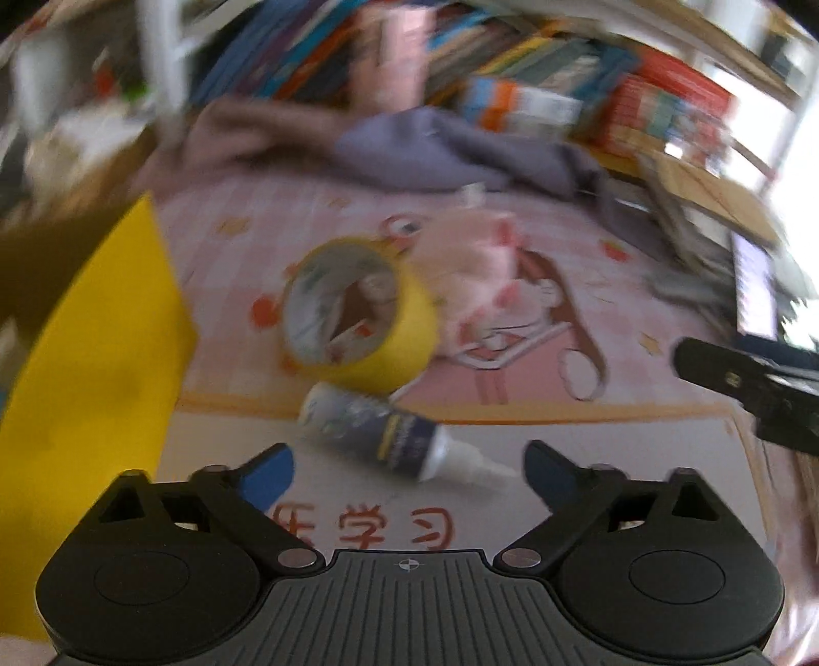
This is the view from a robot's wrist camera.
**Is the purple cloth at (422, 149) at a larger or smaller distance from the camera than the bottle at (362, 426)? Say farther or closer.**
Farther.

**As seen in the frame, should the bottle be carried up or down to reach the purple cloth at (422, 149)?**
Up.

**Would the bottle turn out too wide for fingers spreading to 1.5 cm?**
Yes.

